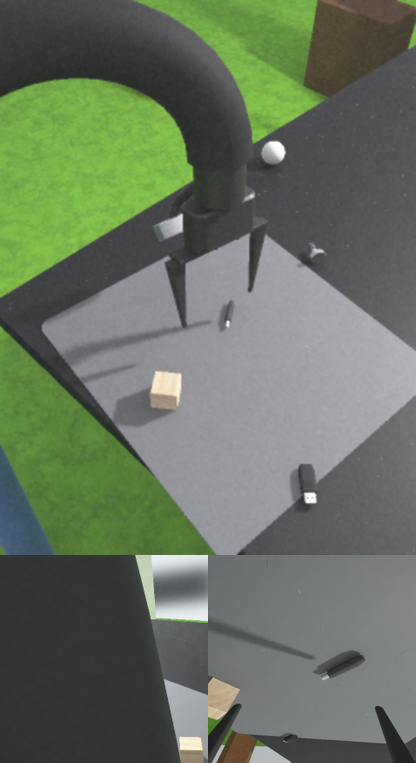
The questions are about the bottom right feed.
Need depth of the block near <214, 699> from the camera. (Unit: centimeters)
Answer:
16.3 centimeters
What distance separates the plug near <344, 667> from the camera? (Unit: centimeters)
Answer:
12.3 centimeters
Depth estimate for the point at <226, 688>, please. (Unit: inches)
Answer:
6.9 inches
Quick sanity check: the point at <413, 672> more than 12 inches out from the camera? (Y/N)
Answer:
N
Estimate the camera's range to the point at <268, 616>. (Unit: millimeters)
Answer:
106 millimeters
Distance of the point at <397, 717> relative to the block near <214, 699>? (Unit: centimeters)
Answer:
25.2 centimeters
